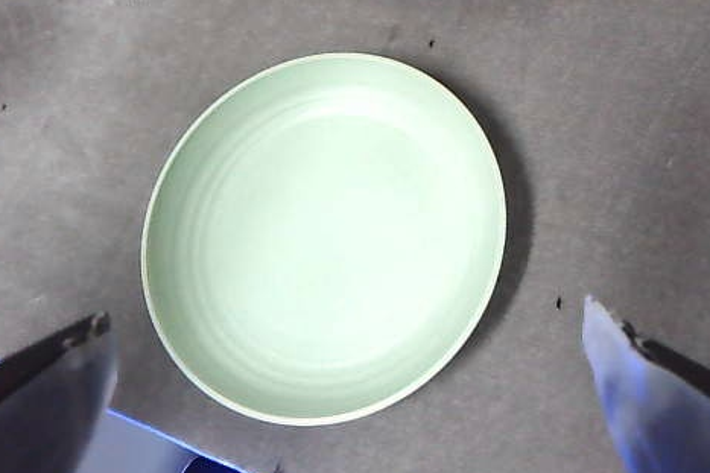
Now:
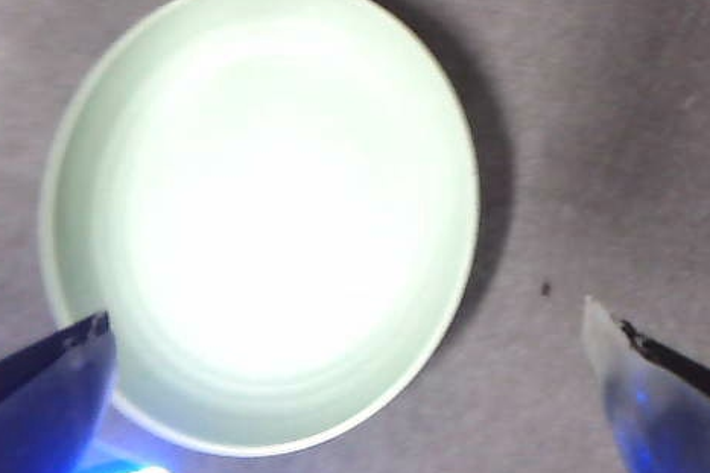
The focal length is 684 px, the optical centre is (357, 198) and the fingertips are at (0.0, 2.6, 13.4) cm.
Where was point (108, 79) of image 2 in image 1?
[206, 127]
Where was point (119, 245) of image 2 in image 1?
[200, 259]
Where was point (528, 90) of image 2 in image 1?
[545, 149]
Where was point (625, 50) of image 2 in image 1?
[620, 123]
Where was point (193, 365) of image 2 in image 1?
[256, 357]
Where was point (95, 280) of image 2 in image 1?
[177, 286]
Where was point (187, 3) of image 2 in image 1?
[277, 71]
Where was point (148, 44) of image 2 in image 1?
[241, 102]
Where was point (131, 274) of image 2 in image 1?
[208, 280]
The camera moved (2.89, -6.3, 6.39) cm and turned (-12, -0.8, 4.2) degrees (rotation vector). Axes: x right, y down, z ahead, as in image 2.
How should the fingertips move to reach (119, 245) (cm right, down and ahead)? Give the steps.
Same point in image 1: (200, 259)
Lens distortion: small
With the camera's turn undone = (200, 259) rotated by (12, 0.8, -4.2) degrees = (209, 126)
Parallax in y = 126 - 245 = -119 px
Pixels from centre = 126 - 198 = -72 px
Depth = (focal length * move down - pixels from centre * move ahead) / parallax = (684 * (-6.3) - (-72) * 6.39) / (-119) = (-4309.2 - (-460.08)) / (-119) = -3849.12 / (-119) = 32.3 cm
Right of the camera = (x - centre x) * depth / focal length = (119 - 357) * 32.3 / 684 = -11.2 cm
Down from the camera = (y - centre y) * depth / focal length = (245 - 198) * 32.3 / 684 = 2.2 cm
From the fingertips = (right, down, depth) - fingertips = (-11.2, 2.2, 32.3) - (0.0, 2.6, 13.4) = (-11.2, -0.4, 18.9) cm
Would the fingertips close on that exact spot? no
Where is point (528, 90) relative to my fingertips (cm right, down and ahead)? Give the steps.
Same point in image 1: (545, 149)
Lens distortion: small
With the camera's turn undone = (545, 149) rotated by (12, 0.8, -4.2) degrees = (553, -15)
Parallax in y = -15 - 90 = -105 px
Pixels from centre = -15 - 198 = -213 px
Depth = (focal length * move down - pixels from centre * move ahead) / parallax = (684 * (-6.3) - (-213) * 6.39) / (-105) = (-4309.2 - (-1361.07)) / (-105) = -2948.13 / (-105) = 28.1 cm
Right of the camera = (x - centre x) * depth / focal length = (528 - 357) * 28.1 / 684 = 7.0 cm
Down from the camera = (y - centre y) * depth / focal length = (90 - 198) * 28.1 / 684 = -4.4 cm
From the fingertips = (right, down, depth) - fingertips = (7.0, -4.4, 28.1) - (0.0, 2.6, 13.4) = (7.0, -7.0, 14.7) cm
Would the fingertips close on that exact spot? no
